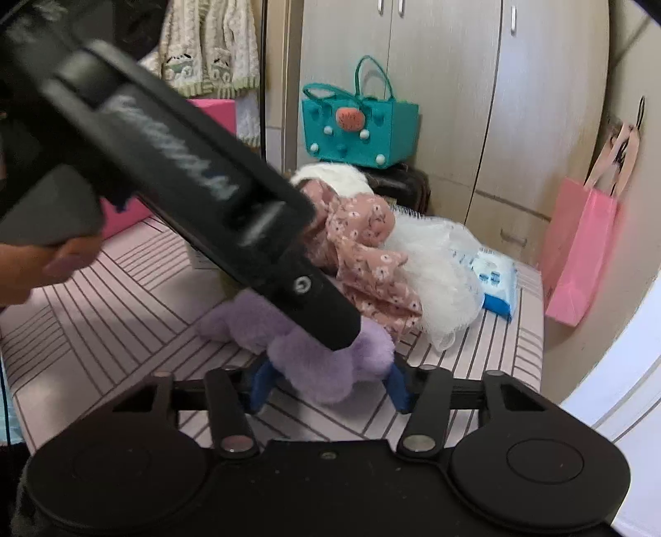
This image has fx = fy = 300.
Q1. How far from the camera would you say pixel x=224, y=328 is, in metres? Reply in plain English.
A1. From where the picture was taken, pixel x=224, y=328 is about 0.173 metres away.

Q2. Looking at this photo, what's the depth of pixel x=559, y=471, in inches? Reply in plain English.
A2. The distance from the camera to pixel x=559, y=471 is 1.5 inches.

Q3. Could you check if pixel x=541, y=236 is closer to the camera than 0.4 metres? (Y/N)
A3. N

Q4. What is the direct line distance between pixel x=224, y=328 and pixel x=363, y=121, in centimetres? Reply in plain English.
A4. Pixel x=224, y=328 and pixel x=363, y=121 are 79.2 centimetres apart.

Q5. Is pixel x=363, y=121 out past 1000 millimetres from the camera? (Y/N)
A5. N

